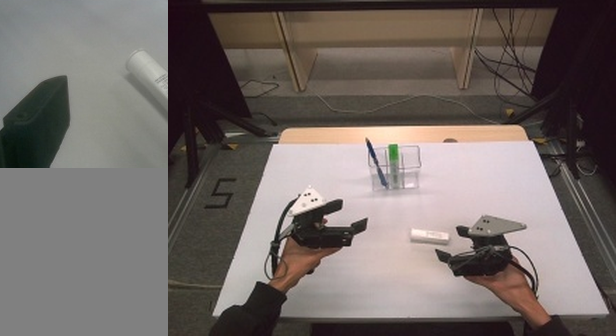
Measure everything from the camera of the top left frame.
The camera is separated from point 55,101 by 0.086 metres.
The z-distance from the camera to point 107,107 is 0.199 metres.
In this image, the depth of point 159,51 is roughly 0.226 metres.
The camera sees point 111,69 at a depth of 0.225 metres.
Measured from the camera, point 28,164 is 0.073 metres away.
